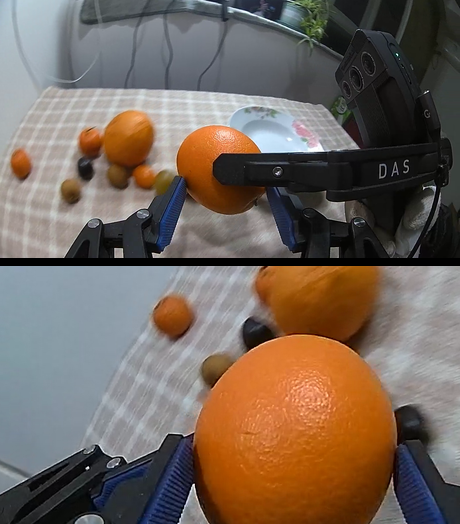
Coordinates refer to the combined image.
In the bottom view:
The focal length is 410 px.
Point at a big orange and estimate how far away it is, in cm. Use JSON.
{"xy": [292, 446], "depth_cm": 10.1}
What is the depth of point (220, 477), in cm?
10.5
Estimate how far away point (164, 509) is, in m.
0.090
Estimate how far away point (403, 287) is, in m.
0.240
